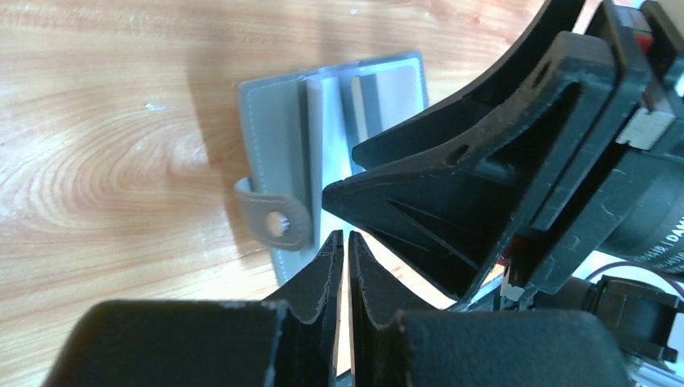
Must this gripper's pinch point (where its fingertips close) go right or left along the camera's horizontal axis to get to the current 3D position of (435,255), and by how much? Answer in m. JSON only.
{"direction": "right", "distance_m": 0.038}

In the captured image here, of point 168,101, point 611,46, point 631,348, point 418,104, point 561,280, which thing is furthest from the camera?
point 631,348

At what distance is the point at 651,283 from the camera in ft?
1.22

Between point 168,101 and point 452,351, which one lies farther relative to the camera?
point 168,101

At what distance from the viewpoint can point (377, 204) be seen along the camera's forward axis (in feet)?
0.48

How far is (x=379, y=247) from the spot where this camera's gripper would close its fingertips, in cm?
11.9

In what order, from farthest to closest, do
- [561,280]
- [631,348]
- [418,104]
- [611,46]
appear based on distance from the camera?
[631,348] → [418,104] → [561,280] → [611,46]

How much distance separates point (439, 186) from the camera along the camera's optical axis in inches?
4.85

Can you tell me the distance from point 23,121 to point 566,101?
17.7cm

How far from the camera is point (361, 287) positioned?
0.287 feet

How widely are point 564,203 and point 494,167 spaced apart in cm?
2.1

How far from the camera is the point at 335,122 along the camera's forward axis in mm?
200

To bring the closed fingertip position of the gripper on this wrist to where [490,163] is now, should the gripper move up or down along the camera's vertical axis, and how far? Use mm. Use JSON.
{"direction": "up", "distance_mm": 28}

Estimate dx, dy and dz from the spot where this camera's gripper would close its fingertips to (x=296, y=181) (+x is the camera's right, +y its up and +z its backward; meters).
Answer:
(-0.026, 0.026, -0.038)

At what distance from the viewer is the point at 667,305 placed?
339 mm

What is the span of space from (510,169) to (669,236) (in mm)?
52

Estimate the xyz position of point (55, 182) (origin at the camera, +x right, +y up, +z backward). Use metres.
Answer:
(-0.115, 0.006, -0.135)

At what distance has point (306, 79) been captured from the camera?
0.19m

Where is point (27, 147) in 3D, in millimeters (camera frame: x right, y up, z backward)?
(-120, 19, -128)

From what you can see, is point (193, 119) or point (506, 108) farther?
point (193, 119)

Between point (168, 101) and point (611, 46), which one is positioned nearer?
point (611, 46)

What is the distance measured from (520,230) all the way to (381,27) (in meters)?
0.16

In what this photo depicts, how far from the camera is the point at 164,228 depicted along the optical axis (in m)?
0.16

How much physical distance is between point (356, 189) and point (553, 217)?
7.3 centimetres

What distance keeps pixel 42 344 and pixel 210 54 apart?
0.14 meters

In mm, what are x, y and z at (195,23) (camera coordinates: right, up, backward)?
(-69, 78, -156)

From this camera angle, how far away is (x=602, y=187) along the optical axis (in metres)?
0.09
